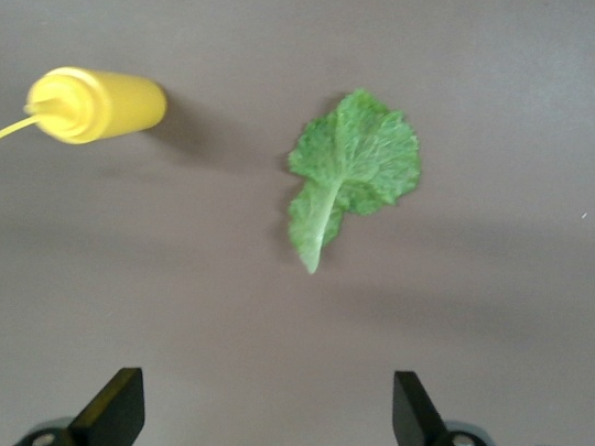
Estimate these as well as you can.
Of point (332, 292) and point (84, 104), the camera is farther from point (332, 292).
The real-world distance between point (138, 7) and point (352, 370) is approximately 433 millimetres.
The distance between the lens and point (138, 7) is 383 millimetres.
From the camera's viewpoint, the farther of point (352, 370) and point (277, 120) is point (352, 370).
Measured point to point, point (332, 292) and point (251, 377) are 141 millimetres apart.
